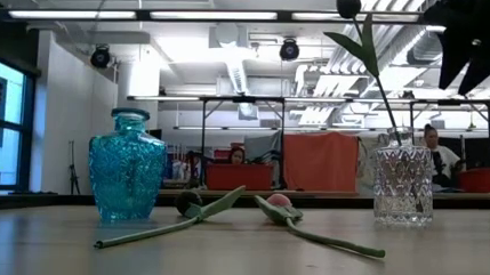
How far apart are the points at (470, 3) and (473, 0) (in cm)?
1.4
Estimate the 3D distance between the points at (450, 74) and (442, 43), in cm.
4.6
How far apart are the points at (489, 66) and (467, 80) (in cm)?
3.4
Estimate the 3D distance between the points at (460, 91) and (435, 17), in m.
0.139
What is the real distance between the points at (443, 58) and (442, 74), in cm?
2.3
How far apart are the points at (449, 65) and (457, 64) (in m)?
0.015
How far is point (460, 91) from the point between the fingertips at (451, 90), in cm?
1.9
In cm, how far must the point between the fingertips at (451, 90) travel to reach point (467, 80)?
2.9
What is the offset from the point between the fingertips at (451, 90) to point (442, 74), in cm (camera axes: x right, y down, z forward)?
-2.1, -2.1, -1.6
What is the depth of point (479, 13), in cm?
50.3
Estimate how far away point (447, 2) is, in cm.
53.9
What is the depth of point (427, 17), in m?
0.498
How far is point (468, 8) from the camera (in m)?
0.525
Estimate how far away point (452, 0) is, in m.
0.537
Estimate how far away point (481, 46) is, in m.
0.558
